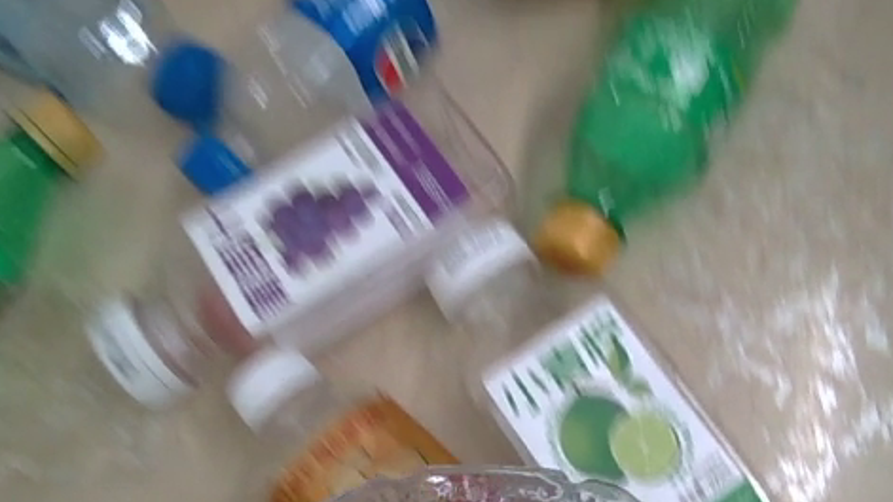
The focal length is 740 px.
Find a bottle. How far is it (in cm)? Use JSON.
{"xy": [583, 396], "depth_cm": 24.5}
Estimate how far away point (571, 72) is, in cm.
32.9
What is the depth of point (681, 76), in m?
0.257
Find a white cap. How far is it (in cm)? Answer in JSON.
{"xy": [490, 247], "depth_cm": 26.3}
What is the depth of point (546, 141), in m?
0.320
